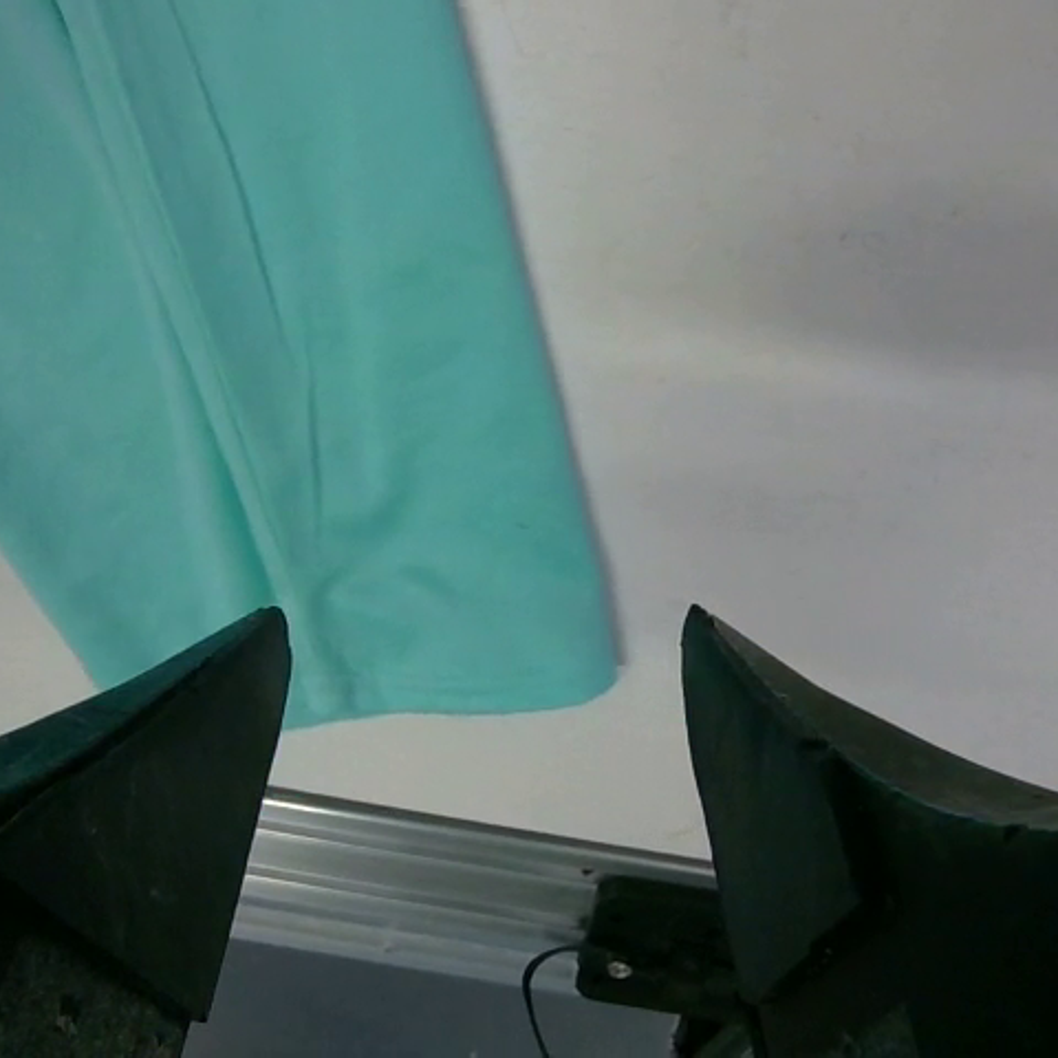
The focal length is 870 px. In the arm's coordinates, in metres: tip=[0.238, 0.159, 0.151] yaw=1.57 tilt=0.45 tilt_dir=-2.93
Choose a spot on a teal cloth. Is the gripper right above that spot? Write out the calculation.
Teal cloth: at (173, 263)
Spot straight below the gripper: (545, 396)
Offset right in the image ≈ -0.116 m
Offset up in the image ≈ 0.041 m
Image right, in the arm's axes = (cos(yaw), sin(yaw)) = (cos(1.57), sin(1.57)) = (0.001, 1.000)
Image up, in the arm's axes = (-sin(yaw), cos(yaw)) = (-1.000, 0.001)
Move = offset right × image right + offset up × image up = -0.116 × (0.001, 1.000) + 0.041 × (-1.000, 0.001) = (-0.041, -0.116) m
New position = tip + move = (0.238, 0.159) + (-0.041, -0.116) = (0.197, 0.043) m
Distance to move = √((-0.041)² + (-0.116)²) = 0.123 m
Lined up (within 0.02 m)? 0.123 ≥ 0.02, so no
